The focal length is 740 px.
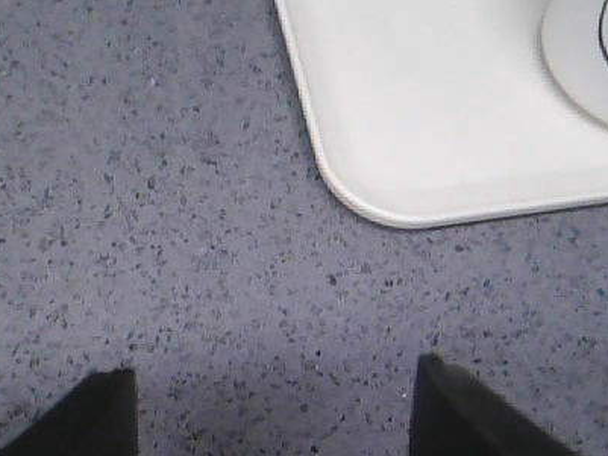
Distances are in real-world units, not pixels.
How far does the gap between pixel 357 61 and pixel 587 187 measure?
10.3 cm

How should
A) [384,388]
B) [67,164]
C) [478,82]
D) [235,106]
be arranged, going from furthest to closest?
[478,82]
[235,106]
[67,164]
[384,388]

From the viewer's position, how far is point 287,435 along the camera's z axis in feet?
0.773

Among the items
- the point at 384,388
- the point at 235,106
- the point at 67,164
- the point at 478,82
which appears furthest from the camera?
the point at 478,82

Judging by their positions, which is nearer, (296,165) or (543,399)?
(543,399)

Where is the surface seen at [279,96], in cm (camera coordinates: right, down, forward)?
(-1.0, -5.2, 29.6)

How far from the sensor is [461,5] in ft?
1.083

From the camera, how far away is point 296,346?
0.820ft

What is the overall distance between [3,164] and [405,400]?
16.4 centimetres

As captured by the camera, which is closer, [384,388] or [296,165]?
[384,388]

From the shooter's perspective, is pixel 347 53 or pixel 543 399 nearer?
pixel 543 399

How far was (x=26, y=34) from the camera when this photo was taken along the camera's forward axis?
0.294 m

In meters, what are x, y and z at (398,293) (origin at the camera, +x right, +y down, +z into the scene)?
(0.033, 0.023, 0.264)

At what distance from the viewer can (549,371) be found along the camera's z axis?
0.258 meters

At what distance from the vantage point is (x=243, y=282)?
0.258 m

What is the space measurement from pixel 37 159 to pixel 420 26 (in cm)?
16.7

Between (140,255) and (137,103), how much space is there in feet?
0.212

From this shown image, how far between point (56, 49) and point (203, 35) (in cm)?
5.8

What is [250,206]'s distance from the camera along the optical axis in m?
0.272

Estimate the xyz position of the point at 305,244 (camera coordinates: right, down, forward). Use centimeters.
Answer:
(0.1, 0.6, 26.8)

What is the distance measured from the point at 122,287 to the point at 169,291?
1.6cm

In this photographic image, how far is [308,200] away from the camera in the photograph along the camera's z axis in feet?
0.905

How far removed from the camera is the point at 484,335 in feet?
0.857
